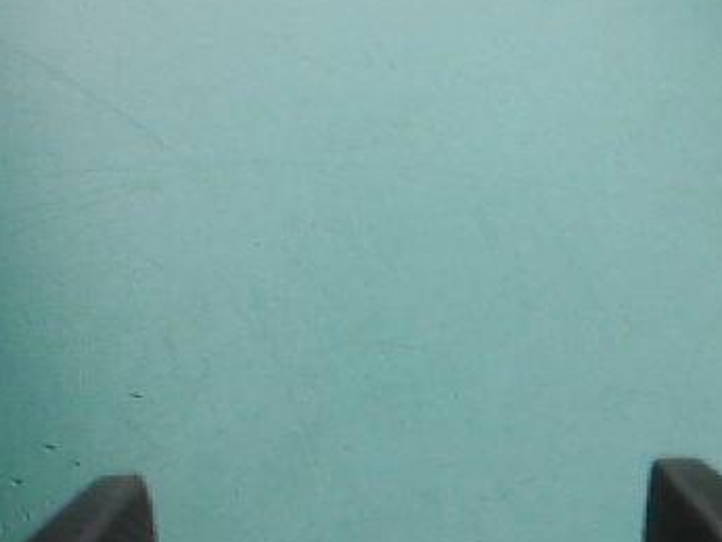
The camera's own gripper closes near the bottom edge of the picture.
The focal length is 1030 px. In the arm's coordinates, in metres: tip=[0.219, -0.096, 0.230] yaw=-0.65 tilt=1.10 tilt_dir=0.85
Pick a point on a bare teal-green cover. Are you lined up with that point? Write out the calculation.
Bare teal-green cover: at (398, 193)
Spot straight below the gripper: below the image
Gap right in the image ≈ 0.025 m
Gap up in the image ≈ 0.225 m
Image right, in the arm's axes = (cos(yaw), sin(yaw)) = (cos(-0.65), sin(-0.65)) = (0.796, -0.605)
Image up, in the arm's axes = (-sin(yaw), cos(yaw)) = (0.605, 0.796)
Move = gap right × image right + gap up × image up = 0.025 × (0.796, -0.605) + 0.225 × (0.605, 0.796) = (0.156, 0.164) m
Goal = tip + move = (0.219, -0.096) + (0.156, 0.164) = (0.375, 0.068) m
Length of the move = √(0.156² + 0.164²) = 0.226 m
Lined up (within 0.02 m)? 0.226 ≥ 0.02, so no
